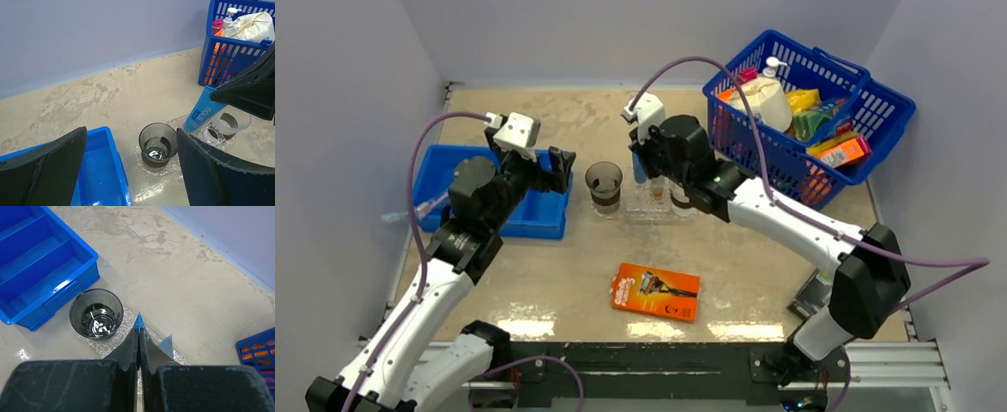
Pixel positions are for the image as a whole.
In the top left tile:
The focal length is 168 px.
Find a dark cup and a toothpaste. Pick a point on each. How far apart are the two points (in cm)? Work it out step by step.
Dark cup: pixel (158, 144), depth ≈ 40.1 cm
Toothpaste: pixel (201, 115), depth ≈ 28.0 cm
Offset across the image ≈ 9.7 cm
Depth offset = 40.1 − 28.0 = 12.1 cm
Total distance = √(offset across the image² + depth offset²) = √(9.7² + 12.1²) = 15.5 cm
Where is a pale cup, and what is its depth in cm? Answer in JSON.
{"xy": [232, 122], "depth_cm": 42.4}
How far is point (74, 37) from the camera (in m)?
0.529
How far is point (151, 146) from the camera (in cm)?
40.4
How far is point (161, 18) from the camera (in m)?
0.598
